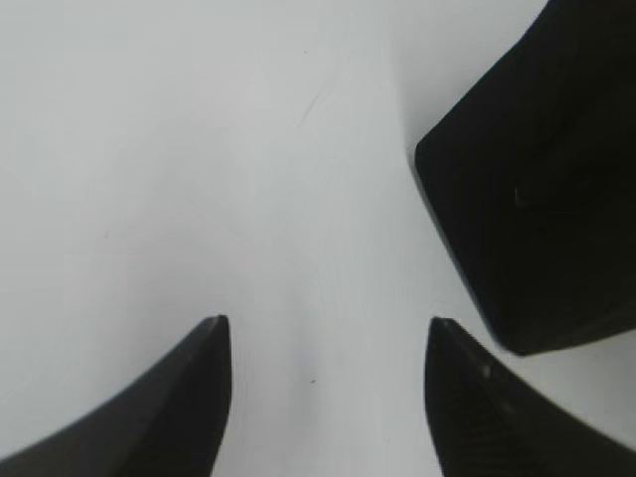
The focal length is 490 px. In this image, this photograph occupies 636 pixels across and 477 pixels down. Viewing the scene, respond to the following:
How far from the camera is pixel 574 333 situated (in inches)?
9.92

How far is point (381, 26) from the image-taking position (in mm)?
384

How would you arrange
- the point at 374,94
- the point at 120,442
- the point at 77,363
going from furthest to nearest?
the point at 374,94
the point at 77,363
the point at 120,442

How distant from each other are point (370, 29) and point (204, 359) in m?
0.34

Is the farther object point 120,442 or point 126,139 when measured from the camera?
point 126,139

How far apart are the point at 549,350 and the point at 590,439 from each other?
228 millimetres

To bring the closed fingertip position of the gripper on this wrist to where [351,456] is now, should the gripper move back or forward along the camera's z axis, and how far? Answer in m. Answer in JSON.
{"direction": "forward", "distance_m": 0.129}

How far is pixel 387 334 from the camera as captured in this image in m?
0.28

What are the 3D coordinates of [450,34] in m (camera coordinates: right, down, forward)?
(0.104, -0.153, 0.395)

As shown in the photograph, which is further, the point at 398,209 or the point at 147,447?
the point at 398,209

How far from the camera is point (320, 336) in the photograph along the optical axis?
0.890 ft

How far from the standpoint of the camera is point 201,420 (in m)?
0.10

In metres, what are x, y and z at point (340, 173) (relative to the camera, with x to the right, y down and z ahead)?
(0.013, -0.034, 0.319)

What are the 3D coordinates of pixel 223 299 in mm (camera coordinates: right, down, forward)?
(-55, 42, 274)

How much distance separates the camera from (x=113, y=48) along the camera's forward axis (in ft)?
1.09

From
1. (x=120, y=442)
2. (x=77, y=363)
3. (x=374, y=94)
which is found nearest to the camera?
(x=120, y=442)

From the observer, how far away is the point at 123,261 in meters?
0.28

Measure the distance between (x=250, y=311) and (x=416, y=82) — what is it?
0.698ft

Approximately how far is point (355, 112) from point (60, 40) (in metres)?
0.20

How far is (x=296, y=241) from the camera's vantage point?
11.51 inches

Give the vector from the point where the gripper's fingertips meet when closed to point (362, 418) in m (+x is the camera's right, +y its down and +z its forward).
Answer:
(0.019, 0.069, 0.137)

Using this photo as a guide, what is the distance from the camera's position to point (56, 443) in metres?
0.07

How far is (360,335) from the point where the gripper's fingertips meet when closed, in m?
0.16

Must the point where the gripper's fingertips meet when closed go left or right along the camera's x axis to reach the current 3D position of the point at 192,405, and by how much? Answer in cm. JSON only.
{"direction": "left", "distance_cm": 2.6}

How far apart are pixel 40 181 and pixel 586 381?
1.107ft

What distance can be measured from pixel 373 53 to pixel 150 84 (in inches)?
6.41
